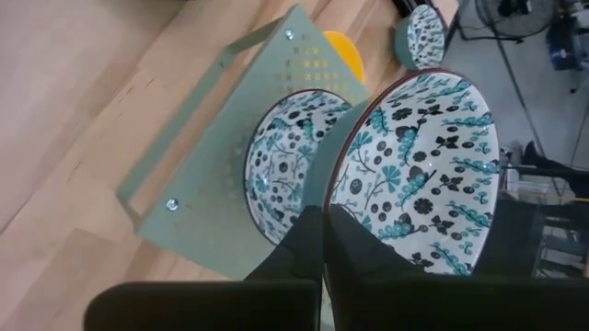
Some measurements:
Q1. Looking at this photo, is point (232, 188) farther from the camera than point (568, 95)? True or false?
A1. false

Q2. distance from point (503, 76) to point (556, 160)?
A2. 2.001 meters

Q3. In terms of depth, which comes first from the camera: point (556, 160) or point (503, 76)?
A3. point (503, 76)

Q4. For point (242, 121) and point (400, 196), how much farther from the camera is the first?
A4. 0.069 meters

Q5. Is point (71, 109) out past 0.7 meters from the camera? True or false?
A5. false

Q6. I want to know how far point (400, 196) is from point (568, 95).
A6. 5.330 meters

